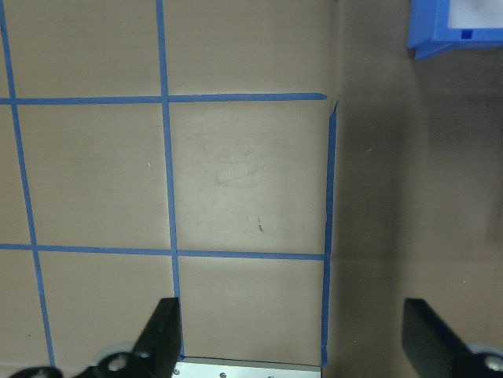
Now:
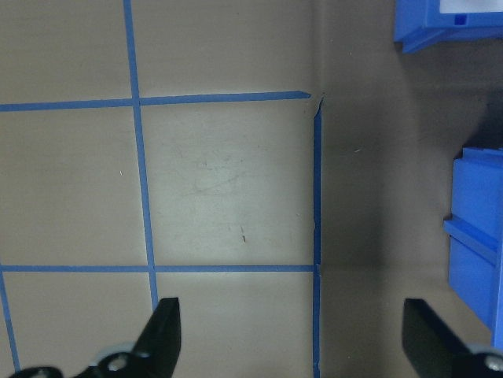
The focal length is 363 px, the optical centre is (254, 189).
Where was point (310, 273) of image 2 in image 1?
[321, 262]
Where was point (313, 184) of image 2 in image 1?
[327, 180]
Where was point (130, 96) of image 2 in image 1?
[159, 94]
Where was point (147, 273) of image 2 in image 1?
[170, 256]
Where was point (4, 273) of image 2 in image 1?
[39, 252]
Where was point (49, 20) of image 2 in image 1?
[88, 21]
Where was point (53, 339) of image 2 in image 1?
[83, 314]
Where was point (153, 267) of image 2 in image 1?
[176, 251]
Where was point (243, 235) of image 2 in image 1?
[259, 224]
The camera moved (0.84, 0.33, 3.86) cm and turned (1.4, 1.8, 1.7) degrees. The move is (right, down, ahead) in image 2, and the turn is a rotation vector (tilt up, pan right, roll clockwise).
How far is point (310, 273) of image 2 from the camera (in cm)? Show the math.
Same point in image 1: (321, 262)
Lens distortion: small
Corrected for the turn = (321, 262) rotated by (-1.4, -1.8, -1.7) degrees = (312, 269)
Parallax in y = 269 - 273 = -4 px, too small to triangulate
Depth by eye: about 51.2 cm
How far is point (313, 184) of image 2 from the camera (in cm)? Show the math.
Same point in image 1: (327, 180)
Lens distortion: small
Corrected for the turn = (327, 180) rotated by (-1.4, -1.8, -1.7) degrees = (315, 187)
Parallax in y = 187 - 184 = 3 px, too small to triangulate
Depth by eye: about 48.6 cm
